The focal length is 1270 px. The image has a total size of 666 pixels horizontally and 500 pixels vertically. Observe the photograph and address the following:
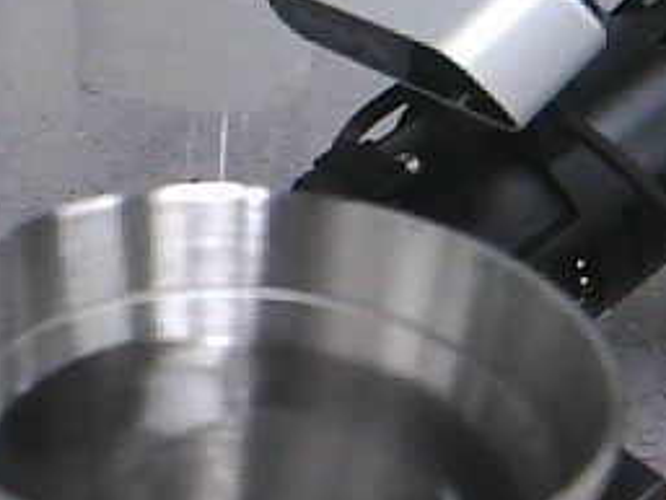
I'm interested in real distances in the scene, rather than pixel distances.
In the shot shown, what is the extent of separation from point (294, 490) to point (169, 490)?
0.011 m

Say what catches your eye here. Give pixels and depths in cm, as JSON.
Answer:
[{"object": "steel jigger", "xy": [255, 410], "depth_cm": 10.9}]

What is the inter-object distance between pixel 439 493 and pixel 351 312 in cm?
1.6

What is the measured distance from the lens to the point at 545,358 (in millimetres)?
99

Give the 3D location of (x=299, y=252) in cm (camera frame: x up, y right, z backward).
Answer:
(0.0, -0.3, -10.8)

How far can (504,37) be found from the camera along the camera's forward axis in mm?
234

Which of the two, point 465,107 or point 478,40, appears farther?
point 465,107

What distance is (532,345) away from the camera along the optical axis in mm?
100

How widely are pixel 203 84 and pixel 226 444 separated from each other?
1.681 ft

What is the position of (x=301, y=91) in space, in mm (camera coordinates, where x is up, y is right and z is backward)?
(76, -15, -610)

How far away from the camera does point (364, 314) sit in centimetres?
10.9

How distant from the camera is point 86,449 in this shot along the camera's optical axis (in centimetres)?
10.4

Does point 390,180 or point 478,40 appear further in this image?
point 390,180

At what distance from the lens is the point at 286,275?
10.8cm

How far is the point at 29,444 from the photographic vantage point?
10.0cm

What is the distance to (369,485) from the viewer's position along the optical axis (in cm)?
10.8

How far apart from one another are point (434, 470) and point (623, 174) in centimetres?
20.0
